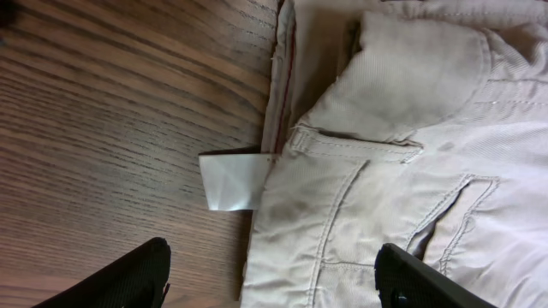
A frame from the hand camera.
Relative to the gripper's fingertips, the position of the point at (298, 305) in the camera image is lower.
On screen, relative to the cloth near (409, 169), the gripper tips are lower.
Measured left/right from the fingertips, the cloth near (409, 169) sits 7.9 cm right.
